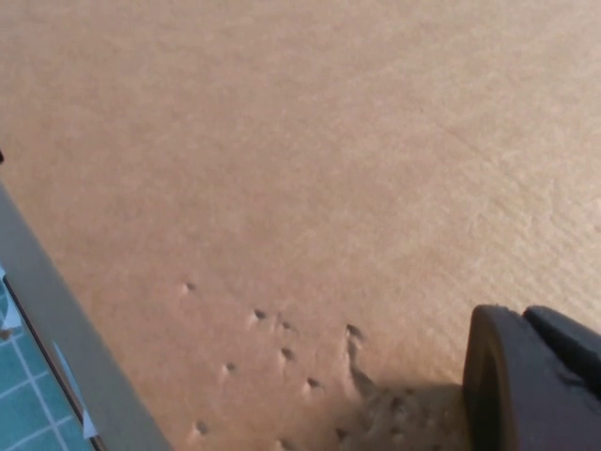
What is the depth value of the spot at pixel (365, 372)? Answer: Its depth is about 5.2 in.
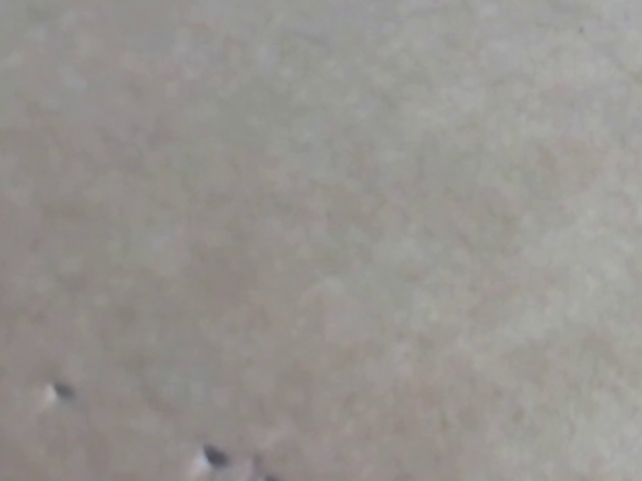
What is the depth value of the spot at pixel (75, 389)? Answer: Its depth is about 5.6 in.
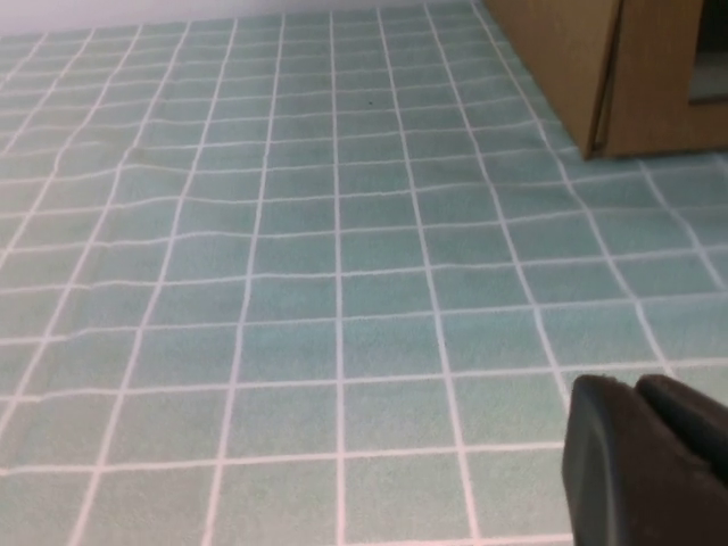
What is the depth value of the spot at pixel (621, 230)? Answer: Its depth is about 16.0 in.
